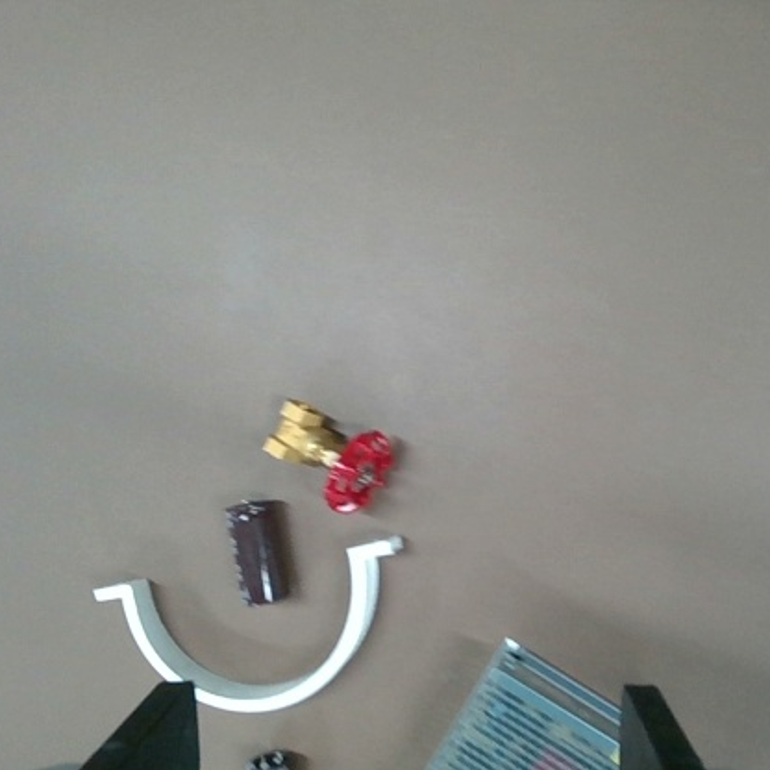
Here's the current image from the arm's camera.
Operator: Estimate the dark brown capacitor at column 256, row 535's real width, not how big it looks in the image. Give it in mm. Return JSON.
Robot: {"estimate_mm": 28}
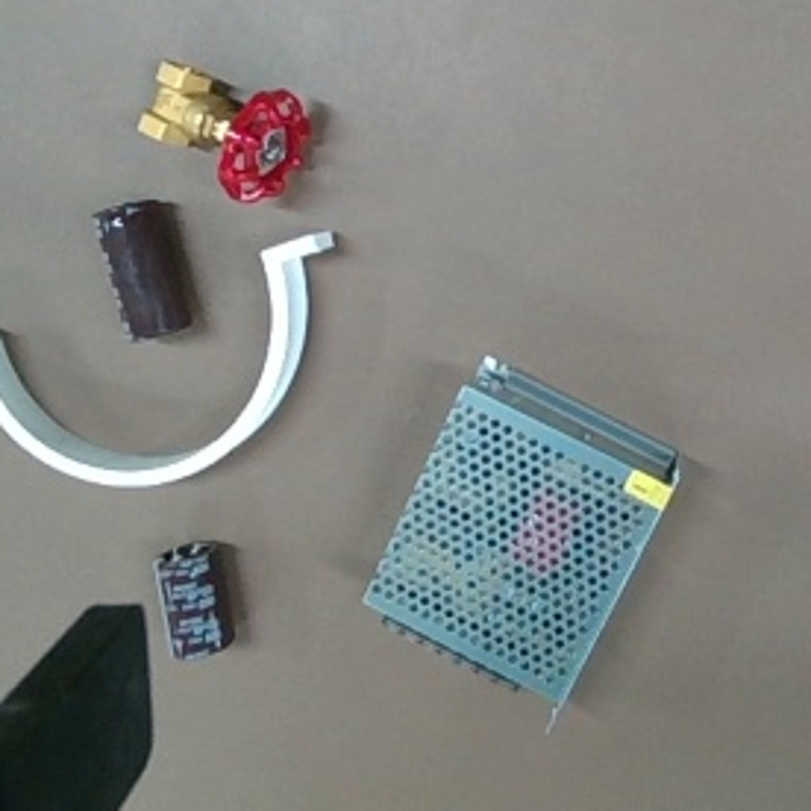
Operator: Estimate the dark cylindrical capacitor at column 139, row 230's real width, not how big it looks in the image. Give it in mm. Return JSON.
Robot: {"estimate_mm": 33}
